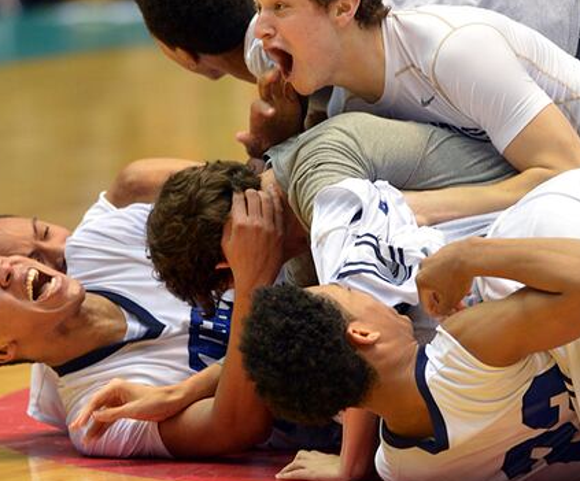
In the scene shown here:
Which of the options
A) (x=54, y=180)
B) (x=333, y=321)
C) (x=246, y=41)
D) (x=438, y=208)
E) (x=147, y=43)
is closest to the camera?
(x=333, y=321)

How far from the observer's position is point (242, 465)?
9054 millimetres

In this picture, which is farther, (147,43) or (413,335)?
(147,43)

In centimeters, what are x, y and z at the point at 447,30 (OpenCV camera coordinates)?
(39, -52, 906)

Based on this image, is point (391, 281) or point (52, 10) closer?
point (391, 281)

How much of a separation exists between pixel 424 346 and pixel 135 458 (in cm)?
167

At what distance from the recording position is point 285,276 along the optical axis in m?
9.19

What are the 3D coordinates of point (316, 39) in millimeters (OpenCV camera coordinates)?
(64, -495, 9034)

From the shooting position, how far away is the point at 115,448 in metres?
9.23

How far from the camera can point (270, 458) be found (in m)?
9.23

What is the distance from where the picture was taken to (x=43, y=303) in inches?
367

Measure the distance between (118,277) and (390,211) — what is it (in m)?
1.70

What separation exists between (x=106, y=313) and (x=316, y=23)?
1122 millimetres

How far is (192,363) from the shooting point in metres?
9.70

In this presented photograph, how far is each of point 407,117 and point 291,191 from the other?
29.0 inches

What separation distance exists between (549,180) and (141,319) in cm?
176

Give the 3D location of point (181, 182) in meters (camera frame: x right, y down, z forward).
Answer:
(-0.26, -0.14, 8.68)

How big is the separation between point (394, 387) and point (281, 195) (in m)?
1.45

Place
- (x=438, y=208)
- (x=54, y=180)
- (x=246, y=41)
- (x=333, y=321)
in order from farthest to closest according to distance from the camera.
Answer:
(x=54, y=180) > (x=246, y=41) > (x=438, y=208) > (x=333, y=321)

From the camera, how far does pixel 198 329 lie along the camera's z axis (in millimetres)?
9763

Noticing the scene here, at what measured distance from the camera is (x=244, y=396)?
29.1 ft

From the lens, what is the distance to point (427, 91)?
30.1ft

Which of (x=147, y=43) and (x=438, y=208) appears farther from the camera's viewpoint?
(x=147, y=43)
